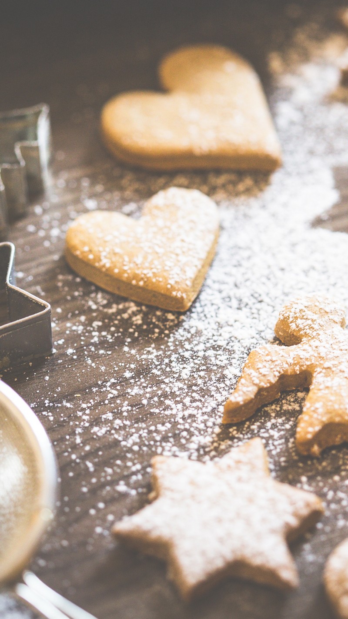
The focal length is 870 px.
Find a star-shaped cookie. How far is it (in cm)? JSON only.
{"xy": [221, 520], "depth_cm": 24.8}
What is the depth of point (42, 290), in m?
0.326
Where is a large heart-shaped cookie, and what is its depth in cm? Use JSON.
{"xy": [195, 116], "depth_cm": 38.7}
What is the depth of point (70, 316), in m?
0.317
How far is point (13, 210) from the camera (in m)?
0.353
